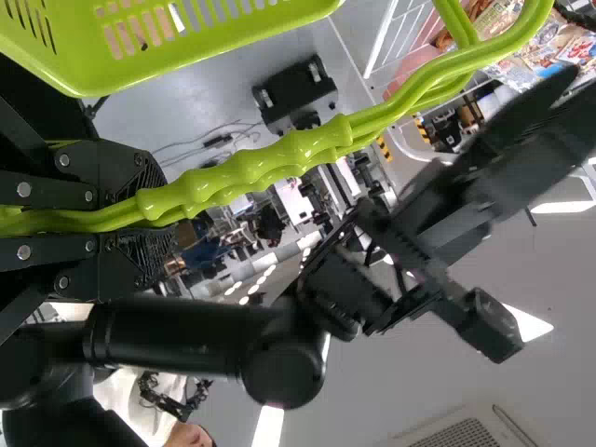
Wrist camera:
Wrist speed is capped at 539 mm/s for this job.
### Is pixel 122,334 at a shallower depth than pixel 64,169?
no

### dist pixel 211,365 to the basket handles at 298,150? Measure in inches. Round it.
10

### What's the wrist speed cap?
539 mm/s

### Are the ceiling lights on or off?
The ceiling lights are on.

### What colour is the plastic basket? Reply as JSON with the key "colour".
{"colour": "lime green"}

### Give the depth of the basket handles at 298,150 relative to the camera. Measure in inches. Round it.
6

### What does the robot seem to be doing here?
It seems to be holding or carrying a shopping basket by its handles.

